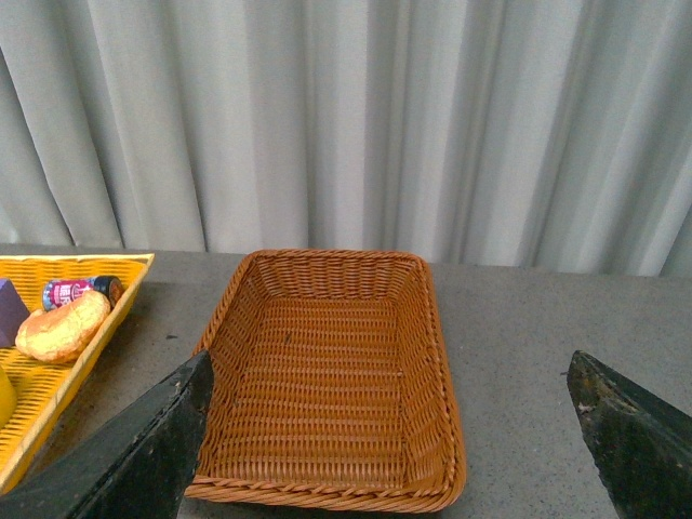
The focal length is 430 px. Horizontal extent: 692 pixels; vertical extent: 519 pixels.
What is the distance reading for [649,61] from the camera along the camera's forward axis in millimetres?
529

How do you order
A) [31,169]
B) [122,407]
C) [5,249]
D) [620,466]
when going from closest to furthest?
[620,466], [122,407], [31,169], [5,249]

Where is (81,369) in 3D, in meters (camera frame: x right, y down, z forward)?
(-0.266, 0.105, 0.429)

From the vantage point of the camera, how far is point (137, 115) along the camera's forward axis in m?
0.590

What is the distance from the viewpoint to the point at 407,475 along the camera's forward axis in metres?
0.365

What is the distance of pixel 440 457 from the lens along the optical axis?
33.4cm

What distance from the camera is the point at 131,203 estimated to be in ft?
2.282

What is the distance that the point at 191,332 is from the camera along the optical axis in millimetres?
545

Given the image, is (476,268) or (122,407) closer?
(122,407)

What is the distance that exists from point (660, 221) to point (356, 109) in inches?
18.76

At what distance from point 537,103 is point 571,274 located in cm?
27.7

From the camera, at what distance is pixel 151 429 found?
73 millimetres

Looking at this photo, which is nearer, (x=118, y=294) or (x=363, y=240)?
(x=118, y=294)

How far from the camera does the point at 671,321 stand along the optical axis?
0.573 meters

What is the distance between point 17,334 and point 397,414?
46.1 cm

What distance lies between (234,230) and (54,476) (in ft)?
2.189

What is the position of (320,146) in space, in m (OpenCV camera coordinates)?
(-0.038, -0.176, 0.641)

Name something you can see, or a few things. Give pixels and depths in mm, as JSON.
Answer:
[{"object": "basket", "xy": [431, 358], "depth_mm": 419}]
